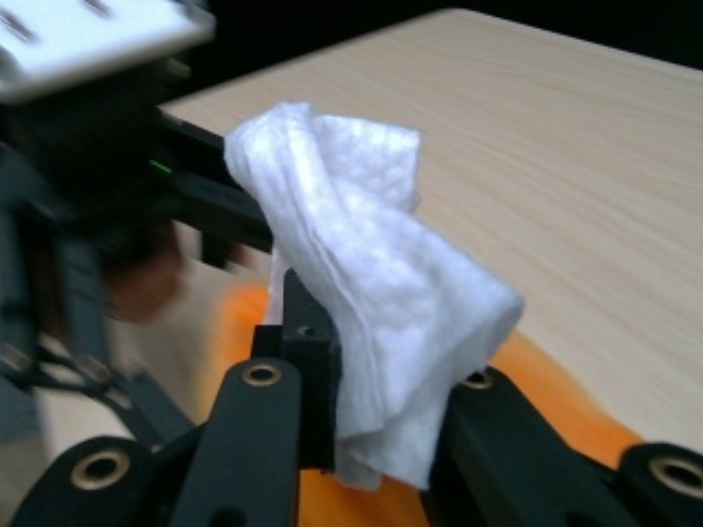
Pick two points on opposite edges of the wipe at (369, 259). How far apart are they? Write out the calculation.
Real span: about 6.0 cm
Edge pixels: (297, 103), (443, 418)
Span in the image = sqrt((443 - 297)^2 + (418 - 103)^2) = 347 px
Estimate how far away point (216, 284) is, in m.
0.311
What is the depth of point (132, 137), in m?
0.166
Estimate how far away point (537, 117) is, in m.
0.407
